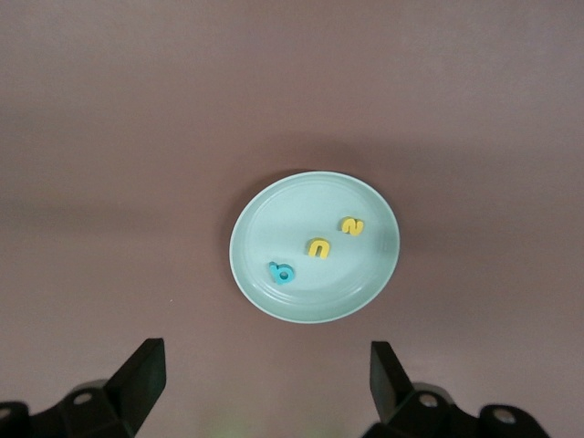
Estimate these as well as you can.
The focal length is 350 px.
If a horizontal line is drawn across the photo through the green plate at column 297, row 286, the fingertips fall below it.
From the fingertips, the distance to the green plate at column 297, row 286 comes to 285 millimeters.
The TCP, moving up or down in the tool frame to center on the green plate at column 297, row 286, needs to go 57 millimeters down.
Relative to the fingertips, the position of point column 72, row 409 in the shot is lower.
